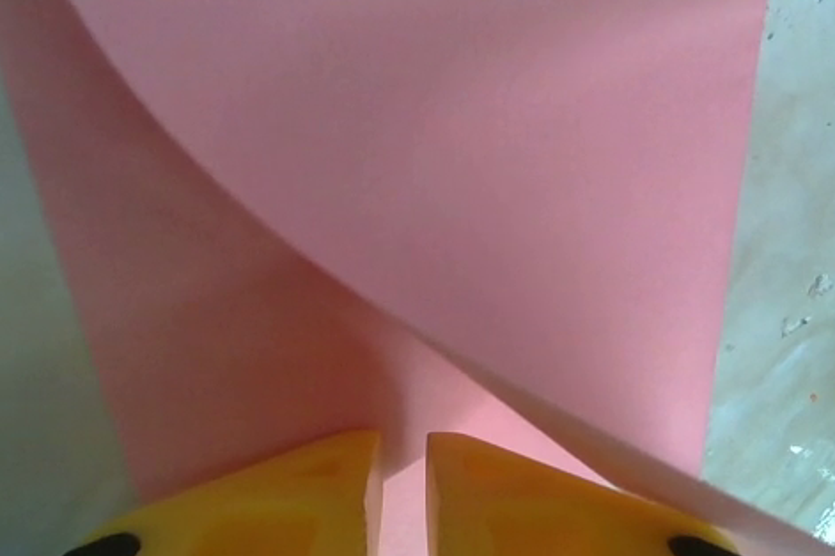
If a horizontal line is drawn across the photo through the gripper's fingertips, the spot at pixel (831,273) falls above it.
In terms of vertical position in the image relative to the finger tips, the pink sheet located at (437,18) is further up.
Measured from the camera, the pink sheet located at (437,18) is 73 mm away.
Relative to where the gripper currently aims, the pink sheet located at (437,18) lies 3 mm right and 58 mm up.
